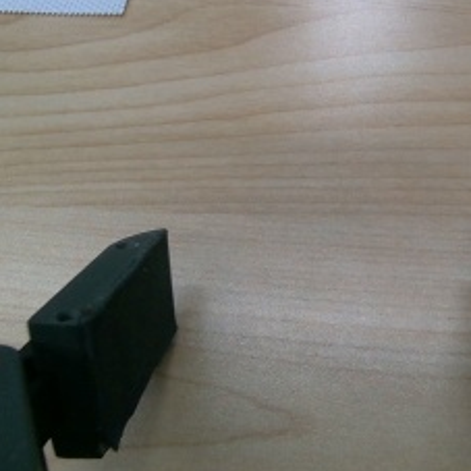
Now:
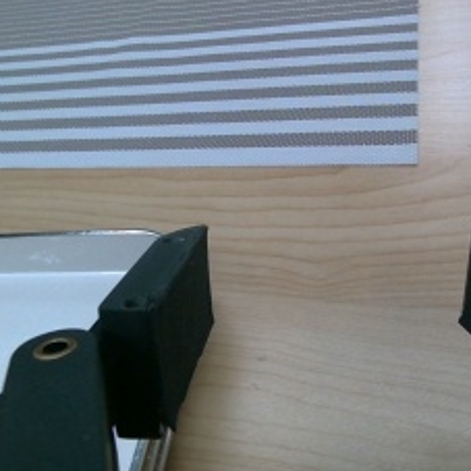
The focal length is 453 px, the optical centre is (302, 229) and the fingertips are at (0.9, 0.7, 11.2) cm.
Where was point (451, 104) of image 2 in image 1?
out of view
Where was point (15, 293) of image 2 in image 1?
out of view
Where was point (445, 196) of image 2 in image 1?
[146, 56]
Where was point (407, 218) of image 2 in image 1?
[84, 86]
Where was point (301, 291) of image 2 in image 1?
out of view
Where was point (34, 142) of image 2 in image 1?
out of view
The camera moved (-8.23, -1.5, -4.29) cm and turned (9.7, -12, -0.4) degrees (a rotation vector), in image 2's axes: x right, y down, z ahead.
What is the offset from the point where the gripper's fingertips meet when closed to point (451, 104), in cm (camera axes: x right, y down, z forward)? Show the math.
In image 1: out of view, so can't triangulate
Estimated depth ≈ 24.2 cm
Right of the camera = (x - centre x) · depth / focal length = (451 - 302) · 24.2 / 453 = 8.0 cm
Down from the camera = (y - centre y) · depth / focal length = (104 - 229) · 24.2 / 453 = -6.7 cm
Offset = (right, down, depth) - fingertips = (8.0, -6.7, 24.2) - (0.9, 0.7, 11.2) = (7.1, -7.4, 13.0) cm
Is that point where the fingertips would close? no
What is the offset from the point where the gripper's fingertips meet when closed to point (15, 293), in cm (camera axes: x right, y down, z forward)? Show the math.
In image 1: out of view, so can't triangulate
Estimated depth ≈ 20.1 cm
Right of the camera = (x - centre x) · depth / focal length = (15 - 302) · 20.1 / 453 = -12.7 cm
Down from the camera = (y - centre y) · depth / focal length = (293 - 229) · 20.1 / 453 = 2.8 cm
Offset = (right, down, depth) - fingertips = (-12.7, 2.8, 20.1) - (0.9, 0.7, 11.2) = (-13.6, 2.1, 8.9) cm
Is that point where the fingertips would close? no
